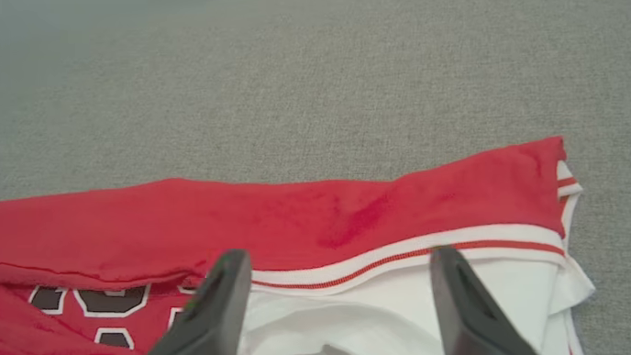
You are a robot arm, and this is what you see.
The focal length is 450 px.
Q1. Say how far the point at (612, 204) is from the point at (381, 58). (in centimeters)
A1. Somewhere around 17.8 cm.

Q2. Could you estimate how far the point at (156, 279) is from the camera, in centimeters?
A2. Close to 23.1 cm.

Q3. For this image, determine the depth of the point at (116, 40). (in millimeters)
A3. The point at (116, 40) sits about 467 mm away.

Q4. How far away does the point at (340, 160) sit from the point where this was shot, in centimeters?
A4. Roughly 26.8 cm from the viewpoint.

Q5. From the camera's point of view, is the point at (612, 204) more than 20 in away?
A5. no

